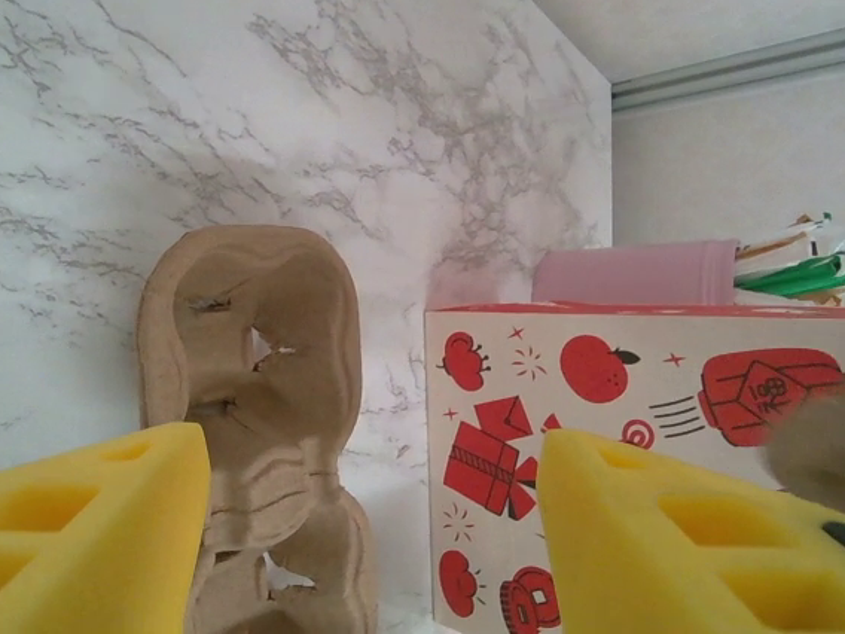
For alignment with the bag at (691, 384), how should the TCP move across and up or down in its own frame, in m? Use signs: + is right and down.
(0.159, 0.121)
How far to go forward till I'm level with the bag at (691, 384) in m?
0.163
